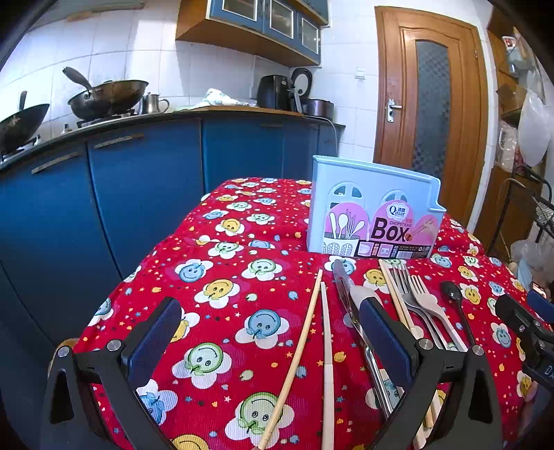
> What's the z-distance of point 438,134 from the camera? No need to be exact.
1017 mm.
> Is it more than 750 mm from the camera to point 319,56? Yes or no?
Yes.
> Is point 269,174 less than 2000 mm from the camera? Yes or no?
Yes.
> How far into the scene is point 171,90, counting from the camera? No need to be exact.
863 mm.
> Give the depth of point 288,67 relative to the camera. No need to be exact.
1421 mm.
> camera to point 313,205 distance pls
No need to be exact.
243 mm.
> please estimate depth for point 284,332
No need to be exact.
154 mm.
